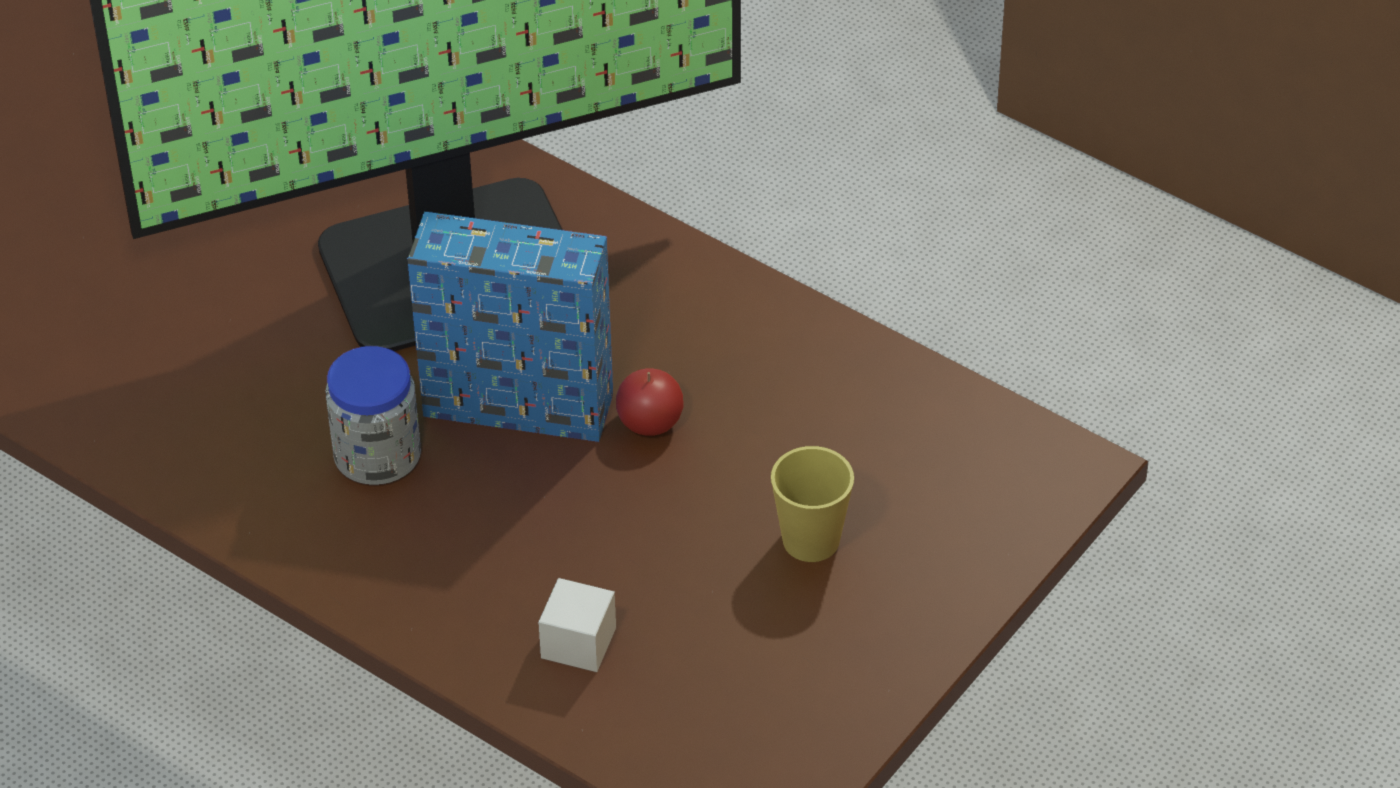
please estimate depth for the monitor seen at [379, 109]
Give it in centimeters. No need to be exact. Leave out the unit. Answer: 318
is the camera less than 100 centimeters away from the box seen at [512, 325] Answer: No
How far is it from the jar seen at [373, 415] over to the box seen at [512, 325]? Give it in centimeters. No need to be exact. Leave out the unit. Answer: 14
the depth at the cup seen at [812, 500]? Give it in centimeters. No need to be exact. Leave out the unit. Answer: 313
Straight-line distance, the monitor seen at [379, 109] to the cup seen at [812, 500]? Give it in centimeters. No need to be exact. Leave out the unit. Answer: 51
